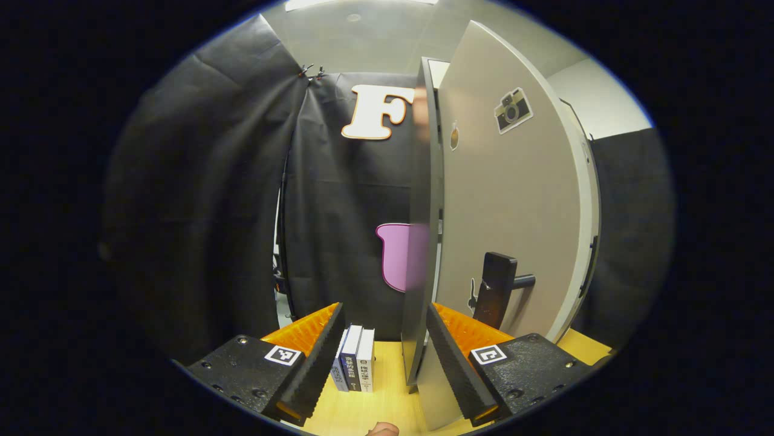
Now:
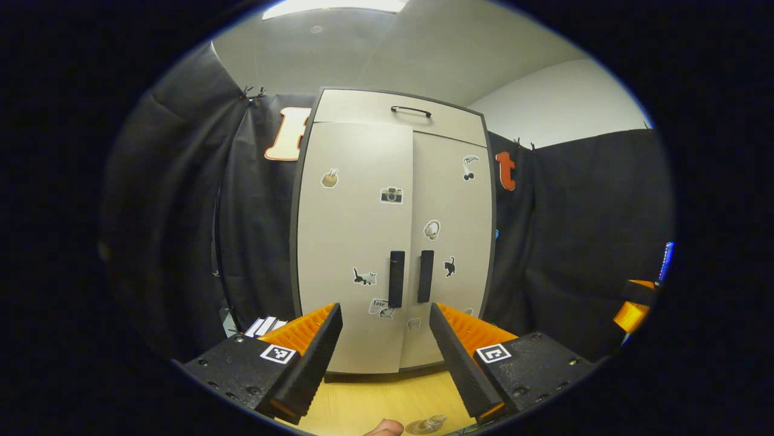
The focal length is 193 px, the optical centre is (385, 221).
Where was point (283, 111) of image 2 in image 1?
[355, 89]
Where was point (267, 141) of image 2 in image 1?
[341, 119]
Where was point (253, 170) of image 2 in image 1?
[324, 152]
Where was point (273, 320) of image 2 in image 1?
[357, 329]
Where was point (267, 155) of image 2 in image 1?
[345, 133]
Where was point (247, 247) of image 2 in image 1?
[320, 242]
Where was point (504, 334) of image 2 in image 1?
on the gripper
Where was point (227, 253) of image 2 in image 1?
[292, 249]
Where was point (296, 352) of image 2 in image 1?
on the gripper
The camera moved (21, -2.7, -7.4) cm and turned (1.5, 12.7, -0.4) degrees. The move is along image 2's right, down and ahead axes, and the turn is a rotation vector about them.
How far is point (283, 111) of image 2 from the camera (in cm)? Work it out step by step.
Match in image 1: (355, 89)
Lens distortion: too large to triangulate
Depth: about 65.8 cm
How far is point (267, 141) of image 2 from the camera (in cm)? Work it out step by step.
Match in image 1: (341, 119)
Lens distortion: too large to triangulate
Depth: about 65.3 cm
